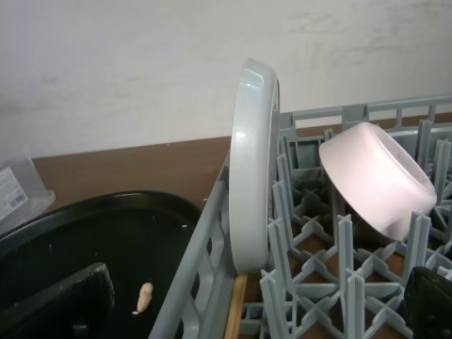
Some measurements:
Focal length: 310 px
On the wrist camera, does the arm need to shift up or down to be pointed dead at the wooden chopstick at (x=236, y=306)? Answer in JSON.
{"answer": "down"}
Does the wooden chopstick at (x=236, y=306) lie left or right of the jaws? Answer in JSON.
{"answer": "left"}
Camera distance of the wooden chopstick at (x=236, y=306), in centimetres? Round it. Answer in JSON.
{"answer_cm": 25}
